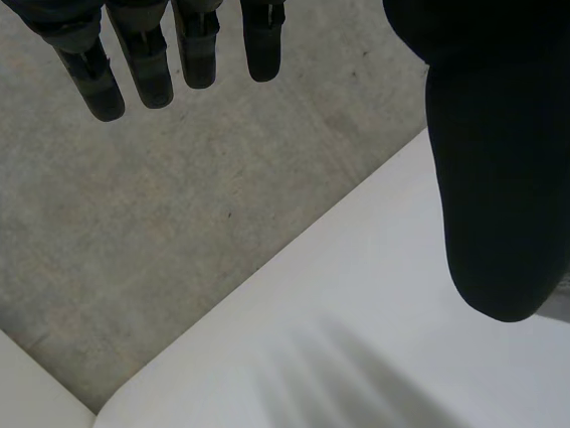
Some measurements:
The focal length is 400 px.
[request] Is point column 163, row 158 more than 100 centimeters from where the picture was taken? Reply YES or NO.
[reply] NO.
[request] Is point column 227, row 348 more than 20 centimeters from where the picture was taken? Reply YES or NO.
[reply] YES.
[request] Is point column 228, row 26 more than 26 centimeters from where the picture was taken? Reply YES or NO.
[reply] YES.
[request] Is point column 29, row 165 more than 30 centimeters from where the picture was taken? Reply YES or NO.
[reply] YES.
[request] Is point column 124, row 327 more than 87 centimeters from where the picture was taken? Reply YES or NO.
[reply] NO.
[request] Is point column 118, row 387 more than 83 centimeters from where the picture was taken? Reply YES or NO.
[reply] NO.
